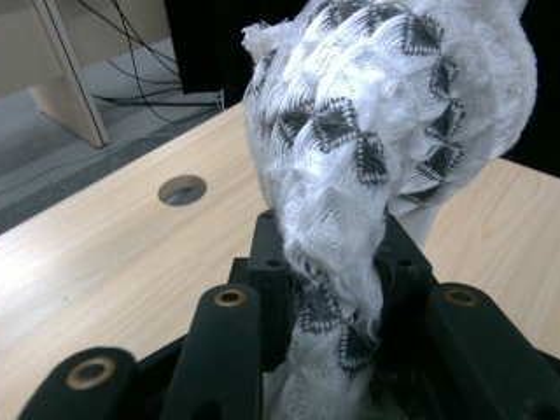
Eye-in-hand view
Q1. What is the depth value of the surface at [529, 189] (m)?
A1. Maybe 0.365 m.

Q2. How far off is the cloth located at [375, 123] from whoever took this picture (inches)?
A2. Approximately 2.8 in.

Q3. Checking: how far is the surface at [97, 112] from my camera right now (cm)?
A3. Around 155.6 cm.

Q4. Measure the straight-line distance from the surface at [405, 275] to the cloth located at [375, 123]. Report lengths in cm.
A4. The distance is about 3.1 cm.

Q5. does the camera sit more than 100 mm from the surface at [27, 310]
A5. yep

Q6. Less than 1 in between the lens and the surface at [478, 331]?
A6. nope

